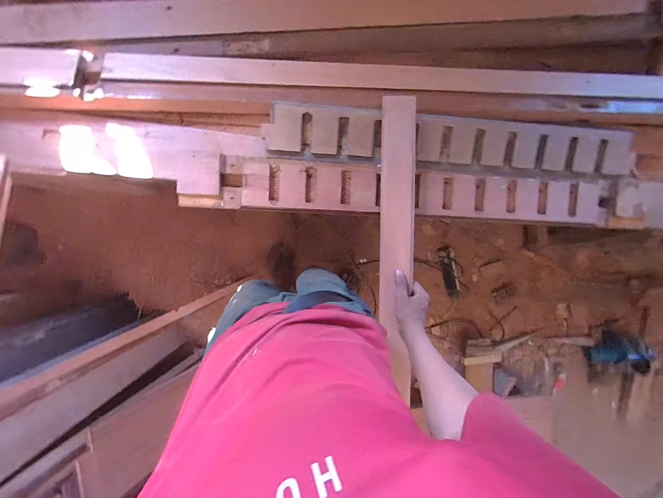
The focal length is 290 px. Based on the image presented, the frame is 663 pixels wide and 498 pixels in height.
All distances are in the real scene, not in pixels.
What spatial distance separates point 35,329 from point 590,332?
8.642 feet

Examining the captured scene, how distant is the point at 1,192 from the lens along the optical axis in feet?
1.688

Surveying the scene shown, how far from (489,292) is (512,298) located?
121 mm

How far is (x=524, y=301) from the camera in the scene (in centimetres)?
176.2

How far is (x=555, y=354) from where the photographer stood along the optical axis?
1.830 metres

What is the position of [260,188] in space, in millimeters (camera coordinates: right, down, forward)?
(-164, -141, 682)

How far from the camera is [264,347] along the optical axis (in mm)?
334

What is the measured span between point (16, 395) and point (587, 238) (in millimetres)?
2196

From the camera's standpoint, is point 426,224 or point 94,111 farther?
point 426,224

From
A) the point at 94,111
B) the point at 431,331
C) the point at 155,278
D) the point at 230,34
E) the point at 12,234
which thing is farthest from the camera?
the point at 431,331

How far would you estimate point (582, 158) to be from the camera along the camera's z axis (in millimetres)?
754

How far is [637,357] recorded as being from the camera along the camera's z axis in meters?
1.671

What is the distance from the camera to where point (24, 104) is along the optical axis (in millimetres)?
668

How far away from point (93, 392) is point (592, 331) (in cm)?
243.5

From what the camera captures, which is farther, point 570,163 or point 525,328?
point 525,328

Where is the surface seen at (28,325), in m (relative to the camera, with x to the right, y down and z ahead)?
(-0.962, 0.244, 0.935)

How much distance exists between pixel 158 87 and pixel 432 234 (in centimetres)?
135.9

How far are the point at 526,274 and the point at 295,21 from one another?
173.6 cm

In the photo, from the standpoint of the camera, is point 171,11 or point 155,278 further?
point 155,278

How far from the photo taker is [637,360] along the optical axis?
5.574 ft

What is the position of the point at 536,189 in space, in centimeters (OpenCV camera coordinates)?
(53.1, -15.3, 76.3)

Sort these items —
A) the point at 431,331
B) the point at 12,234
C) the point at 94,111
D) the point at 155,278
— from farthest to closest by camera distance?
1. the point at 431,331
2. the point at 155,278
3. the point at 12,234
4. the point at 94,111

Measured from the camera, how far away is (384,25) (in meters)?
0.747
